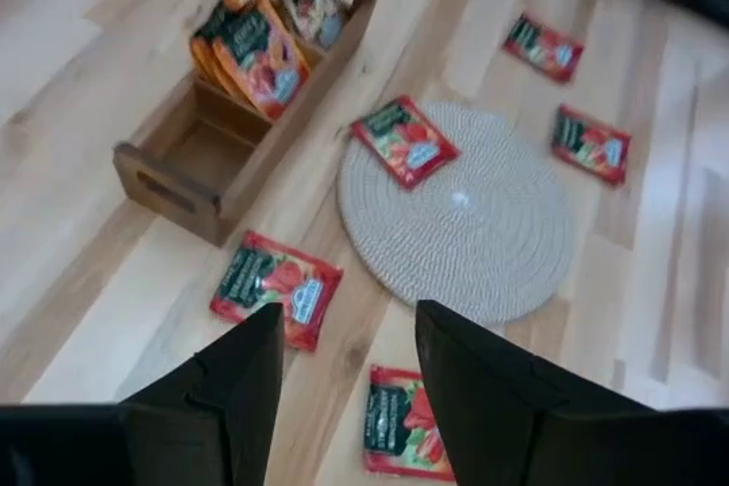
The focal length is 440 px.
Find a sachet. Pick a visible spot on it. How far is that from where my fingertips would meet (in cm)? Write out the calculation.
Where the fingertips would meet: pixel (353, 323), depth ≈ 11.0 cm
Sachet: pixel (278, 286), depth ≈ 30.0 cm
Ahead = object depth - fingertip depth = 30.0 - 11.0 = 19.0 cm
Right of the fingertips ≈ -3.4 cm
Down from the fingertips ≈ 0.8 cm
Total distance = sqrt(ahead^2 + right^2 + down^2) = sqrt(19.0^2 + (-3.4)^2 + 0.8^2) = 19.3 cm
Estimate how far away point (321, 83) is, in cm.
34.0
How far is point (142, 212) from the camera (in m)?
0.308
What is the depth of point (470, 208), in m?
0.350
